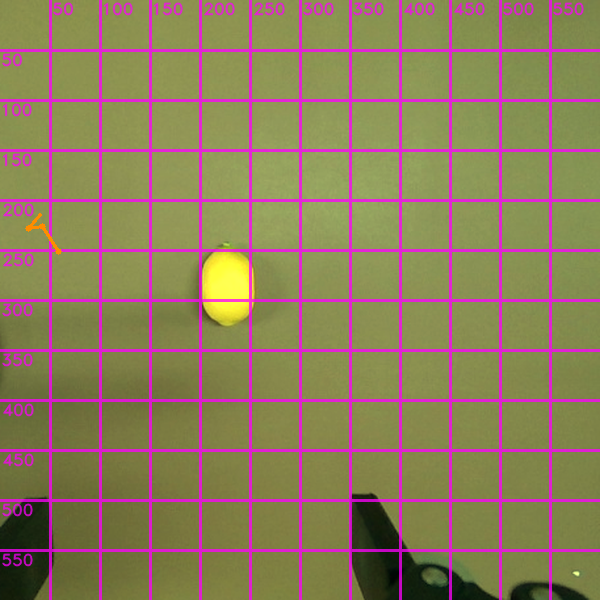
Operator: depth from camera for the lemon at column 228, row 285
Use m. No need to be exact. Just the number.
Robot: 0.55
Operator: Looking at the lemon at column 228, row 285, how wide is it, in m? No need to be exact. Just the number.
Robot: 0.06
